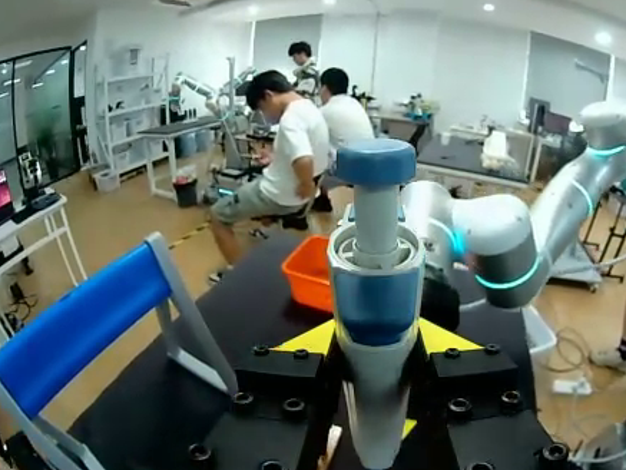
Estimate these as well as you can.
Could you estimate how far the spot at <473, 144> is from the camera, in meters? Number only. 2.29
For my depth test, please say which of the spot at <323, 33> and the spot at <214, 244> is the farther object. spot at <323, 33>
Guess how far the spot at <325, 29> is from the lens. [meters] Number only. 4.55
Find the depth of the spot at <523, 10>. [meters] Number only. 2.41
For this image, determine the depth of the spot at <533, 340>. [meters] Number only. 1.07
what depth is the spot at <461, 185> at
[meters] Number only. 2.65
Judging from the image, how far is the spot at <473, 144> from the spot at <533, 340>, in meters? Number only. 1.83
